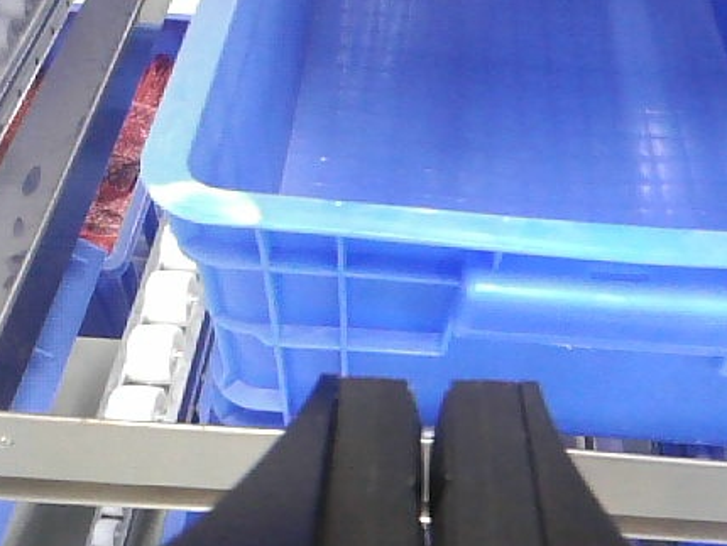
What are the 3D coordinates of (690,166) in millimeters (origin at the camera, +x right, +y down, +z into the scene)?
(195, -63, 489)

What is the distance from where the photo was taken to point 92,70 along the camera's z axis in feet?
1.702

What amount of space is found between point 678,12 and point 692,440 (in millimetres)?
347

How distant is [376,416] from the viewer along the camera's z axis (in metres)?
0.111

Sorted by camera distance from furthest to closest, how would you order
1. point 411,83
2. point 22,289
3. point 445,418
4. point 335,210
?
point 411,83, point 22,289, point 335,210, point 445,418

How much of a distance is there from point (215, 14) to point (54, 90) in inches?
8.49

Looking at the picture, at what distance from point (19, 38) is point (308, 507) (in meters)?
0.588

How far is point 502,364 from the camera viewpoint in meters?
0.325

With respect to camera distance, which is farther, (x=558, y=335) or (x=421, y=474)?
(x=558, y=335)

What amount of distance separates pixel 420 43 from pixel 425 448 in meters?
0.474

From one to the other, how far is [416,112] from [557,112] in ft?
0.291

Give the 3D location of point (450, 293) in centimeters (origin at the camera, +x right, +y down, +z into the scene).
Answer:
(3.1, 0.7, 29.5)

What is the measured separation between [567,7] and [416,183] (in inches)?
8.12

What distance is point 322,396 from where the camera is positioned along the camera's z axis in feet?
0.373

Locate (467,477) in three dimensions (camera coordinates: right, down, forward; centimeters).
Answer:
(1.2, 2.4, 9.7)

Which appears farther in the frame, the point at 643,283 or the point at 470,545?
the point at 643,283

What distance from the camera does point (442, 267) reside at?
28.1 centimetres

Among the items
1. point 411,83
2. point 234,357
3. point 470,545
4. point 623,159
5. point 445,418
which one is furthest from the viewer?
point 411,83

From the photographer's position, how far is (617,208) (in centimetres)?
46.9

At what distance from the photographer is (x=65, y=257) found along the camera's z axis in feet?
1.542

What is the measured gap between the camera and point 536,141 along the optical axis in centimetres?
50.4

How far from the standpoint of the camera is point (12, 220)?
44.5 centimetres

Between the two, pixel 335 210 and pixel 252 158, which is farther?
pixel 252 158
